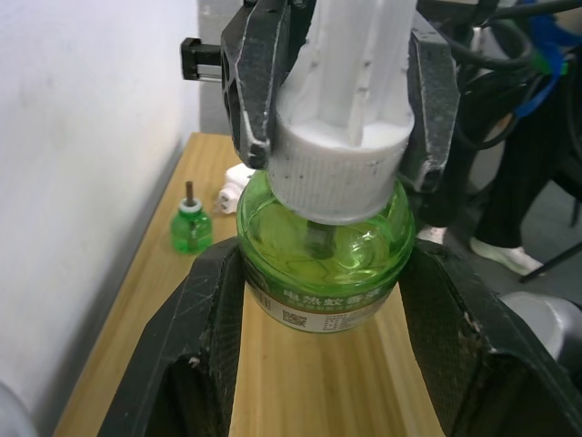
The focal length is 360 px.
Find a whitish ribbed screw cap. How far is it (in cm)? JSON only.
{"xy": [341, 177], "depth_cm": 5.9}
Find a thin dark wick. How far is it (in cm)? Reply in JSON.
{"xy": [192, 228], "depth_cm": 34.8}
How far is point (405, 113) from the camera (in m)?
0.065
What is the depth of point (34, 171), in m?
0.236
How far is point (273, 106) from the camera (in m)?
0.067
